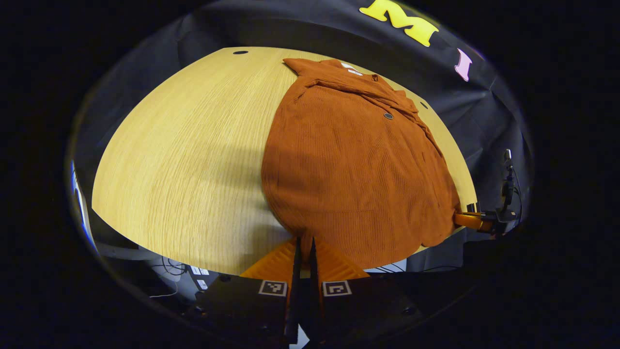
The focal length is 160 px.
Compute the depth of the spot at (330, 118) in camera coordinates.
approx. 0.220 metres
Could you tell me how far apart the spot at (314, 116) and the spot at (223, 268) really are?
approx. 0.242 metres
The spot at (199, 264) is how far from the camera?
approx. 0.095 metres
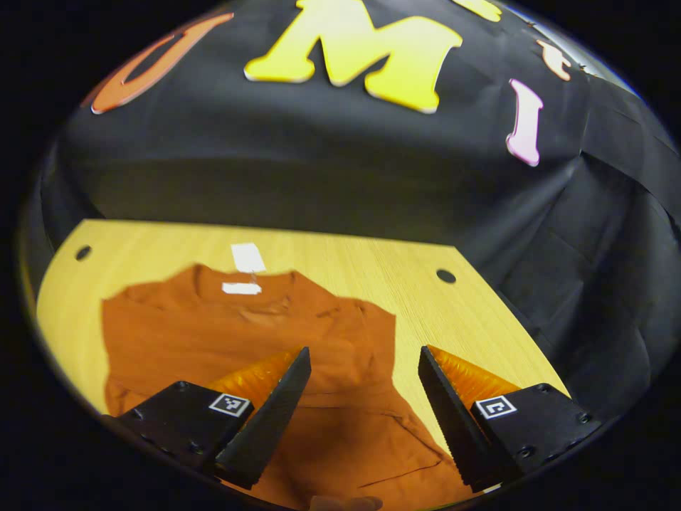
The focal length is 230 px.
Compute the depth of the spot at (270, 176) in camera coordinates.
approx. 0.379 metres
Could you tell me how far apart the spot at (436, 221) and the spot at (520, 371) really are?
approx. 0.442 metres
The spot at (497, 123) is how far from the camera?
approx. 0.334 metres
